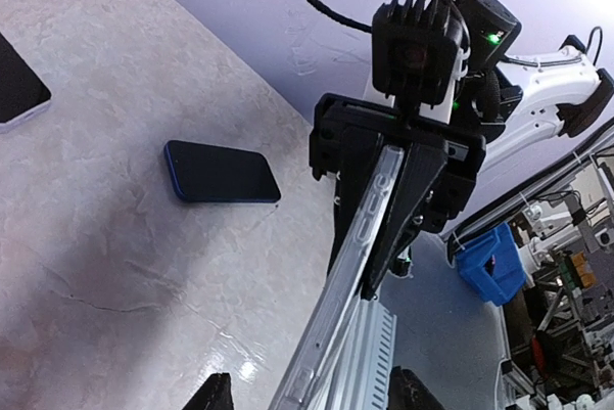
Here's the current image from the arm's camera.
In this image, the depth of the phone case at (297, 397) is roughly 10 centimeters.
